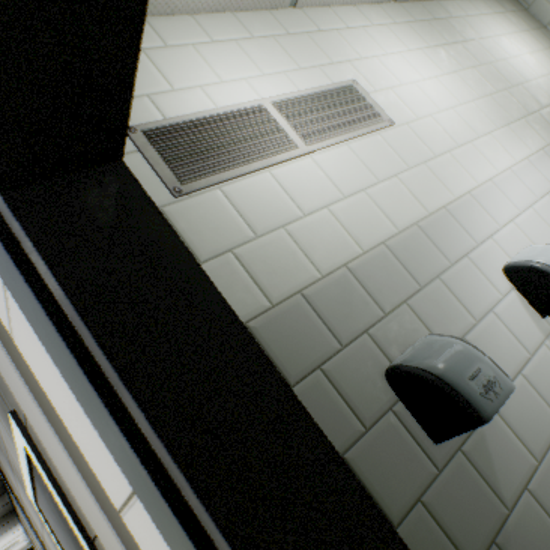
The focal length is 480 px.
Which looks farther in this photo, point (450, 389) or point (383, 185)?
point (383, 185)

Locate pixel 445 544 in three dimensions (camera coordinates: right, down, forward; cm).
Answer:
(51, 80, 141)

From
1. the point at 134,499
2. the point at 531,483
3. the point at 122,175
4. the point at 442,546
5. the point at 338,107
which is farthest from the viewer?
the point at 338,107

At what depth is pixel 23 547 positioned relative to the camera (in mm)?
15303

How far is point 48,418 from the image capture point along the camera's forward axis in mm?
1194

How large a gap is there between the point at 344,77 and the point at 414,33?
0.99 m

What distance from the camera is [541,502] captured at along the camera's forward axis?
1.59 meters

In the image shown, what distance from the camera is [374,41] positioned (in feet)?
9.41

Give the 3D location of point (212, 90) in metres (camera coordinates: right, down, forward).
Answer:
(-0.26, -0.80, 2.09)

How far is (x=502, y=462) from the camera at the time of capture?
1.62 metres

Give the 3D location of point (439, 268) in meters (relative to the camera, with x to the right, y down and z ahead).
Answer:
(0.72, -0.03, 2.02)

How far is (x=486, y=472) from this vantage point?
1580mm

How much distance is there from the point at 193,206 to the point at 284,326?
0.54 metres

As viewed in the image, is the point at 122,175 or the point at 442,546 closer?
the point at 122,175

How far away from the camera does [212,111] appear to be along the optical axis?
2.00 m

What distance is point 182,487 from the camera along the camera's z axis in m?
0.66

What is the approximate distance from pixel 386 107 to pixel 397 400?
1632 millimetres

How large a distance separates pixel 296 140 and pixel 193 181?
22.4 inches

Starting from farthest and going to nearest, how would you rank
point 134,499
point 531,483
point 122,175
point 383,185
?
point 383,185 → point 531,483 → point 134,499 → point 122,175

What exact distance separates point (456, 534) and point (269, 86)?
1.95m

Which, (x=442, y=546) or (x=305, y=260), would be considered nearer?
(x=442, y=546)

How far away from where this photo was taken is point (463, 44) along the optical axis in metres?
3.35

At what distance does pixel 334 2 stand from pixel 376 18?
34 cm
